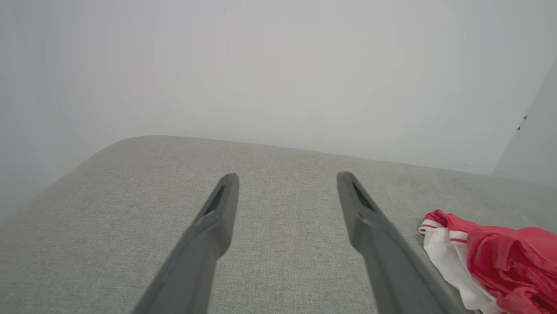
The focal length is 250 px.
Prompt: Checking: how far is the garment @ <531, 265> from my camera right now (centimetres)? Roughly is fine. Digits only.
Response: 20

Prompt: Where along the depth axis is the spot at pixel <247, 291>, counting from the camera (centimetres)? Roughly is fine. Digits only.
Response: 24

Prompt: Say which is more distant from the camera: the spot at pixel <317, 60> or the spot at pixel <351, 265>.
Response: spot at pixel <317, 60>

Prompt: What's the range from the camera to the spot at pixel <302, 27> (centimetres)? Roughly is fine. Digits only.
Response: 56

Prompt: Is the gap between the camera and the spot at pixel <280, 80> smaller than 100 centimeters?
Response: yep

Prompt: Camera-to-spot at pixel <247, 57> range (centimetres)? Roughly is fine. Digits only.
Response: 59

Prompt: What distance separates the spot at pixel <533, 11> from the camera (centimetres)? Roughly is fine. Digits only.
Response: 53

